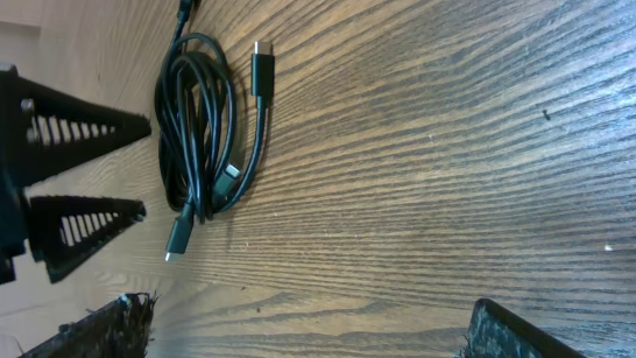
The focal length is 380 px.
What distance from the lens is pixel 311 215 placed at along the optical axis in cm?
19.9

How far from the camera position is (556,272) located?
0.379 ft

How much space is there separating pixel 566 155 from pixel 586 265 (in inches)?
1.27

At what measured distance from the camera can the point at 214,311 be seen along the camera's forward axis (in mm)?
304

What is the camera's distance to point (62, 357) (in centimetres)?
6.5

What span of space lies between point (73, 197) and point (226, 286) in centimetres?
13.8

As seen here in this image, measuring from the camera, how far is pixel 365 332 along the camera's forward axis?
0.179 meters

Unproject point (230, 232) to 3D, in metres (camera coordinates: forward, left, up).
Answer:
(0.268, 0.062, -0.038)

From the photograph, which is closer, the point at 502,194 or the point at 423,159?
the point at 502,194

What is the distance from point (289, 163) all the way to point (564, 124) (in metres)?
0.132

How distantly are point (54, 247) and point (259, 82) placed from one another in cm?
19.2

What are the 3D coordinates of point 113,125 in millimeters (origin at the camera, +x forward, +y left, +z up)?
(226, 124, 32)

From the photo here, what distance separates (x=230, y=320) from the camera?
284mm

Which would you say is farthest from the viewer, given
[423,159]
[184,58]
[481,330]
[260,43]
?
[184,58]

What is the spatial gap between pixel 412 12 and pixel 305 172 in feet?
0.302

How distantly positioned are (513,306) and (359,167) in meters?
0.080

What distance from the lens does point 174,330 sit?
38.2 centimetres

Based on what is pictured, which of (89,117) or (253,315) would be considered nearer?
(89,117)

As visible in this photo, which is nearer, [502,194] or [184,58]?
[502,194]

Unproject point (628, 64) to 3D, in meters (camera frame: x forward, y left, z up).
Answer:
(0.097, -0.080, 0.029)

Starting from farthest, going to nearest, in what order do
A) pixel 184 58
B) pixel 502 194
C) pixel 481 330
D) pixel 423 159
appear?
pixel 184 58, pixel 423 159, pixel 502 194, pixel 481 330

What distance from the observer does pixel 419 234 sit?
5.93 inches

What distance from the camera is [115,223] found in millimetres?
290
